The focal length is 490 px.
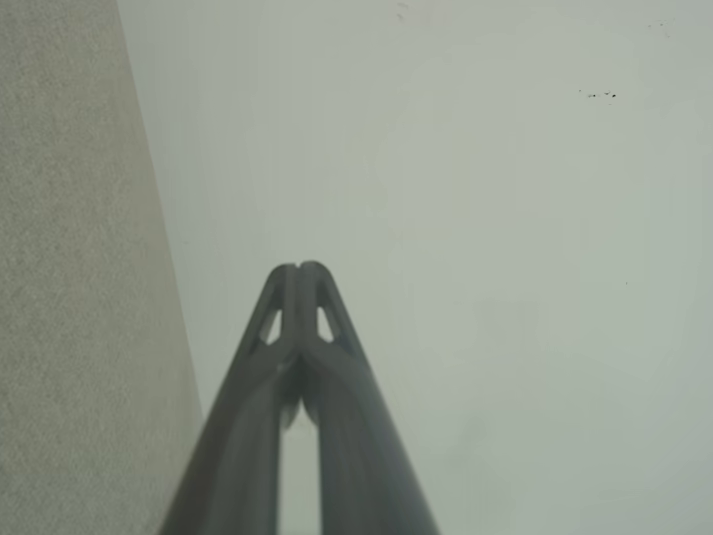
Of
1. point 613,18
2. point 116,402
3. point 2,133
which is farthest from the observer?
point 613,18

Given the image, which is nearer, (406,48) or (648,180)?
(406,48)

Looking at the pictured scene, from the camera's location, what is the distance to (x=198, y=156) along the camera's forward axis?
2.012 feet

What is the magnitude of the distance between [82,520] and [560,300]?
69.4 cm

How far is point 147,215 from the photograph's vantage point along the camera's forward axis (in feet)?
1.21

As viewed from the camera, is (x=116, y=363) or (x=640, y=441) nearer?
(x=116, y=363)

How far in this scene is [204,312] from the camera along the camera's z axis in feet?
2.51

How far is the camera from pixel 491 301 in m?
0.78

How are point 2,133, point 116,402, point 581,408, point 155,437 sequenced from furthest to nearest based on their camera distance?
point 581,408
point 155,437
point 116,402
point 2,133

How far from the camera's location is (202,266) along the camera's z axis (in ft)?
2.34

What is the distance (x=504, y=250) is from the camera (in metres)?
0.72

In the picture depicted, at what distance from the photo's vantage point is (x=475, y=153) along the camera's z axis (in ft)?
2.09

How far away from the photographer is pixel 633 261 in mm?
738

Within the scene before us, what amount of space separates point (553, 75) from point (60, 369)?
58.5 cm

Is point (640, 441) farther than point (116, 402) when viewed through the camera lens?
Yes

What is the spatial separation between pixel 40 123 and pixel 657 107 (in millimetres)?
659

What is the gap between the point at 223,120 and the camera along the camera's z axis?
0.59 meters

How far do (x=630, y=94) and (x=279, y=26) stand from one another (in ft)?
1.40

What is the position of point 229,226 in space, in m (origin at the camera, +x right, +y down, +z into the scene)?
(-0.180, -0.058, 0.677)

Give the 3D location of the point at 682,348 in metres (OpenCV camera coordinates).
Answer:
(0.521, 0.130, 0.819)

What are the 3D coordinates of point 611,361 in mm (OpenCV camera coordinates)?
(418, 154, 841)

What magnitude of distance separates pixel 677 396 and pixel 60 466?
945 mm

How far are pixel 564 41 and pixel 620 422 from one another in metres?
0.67
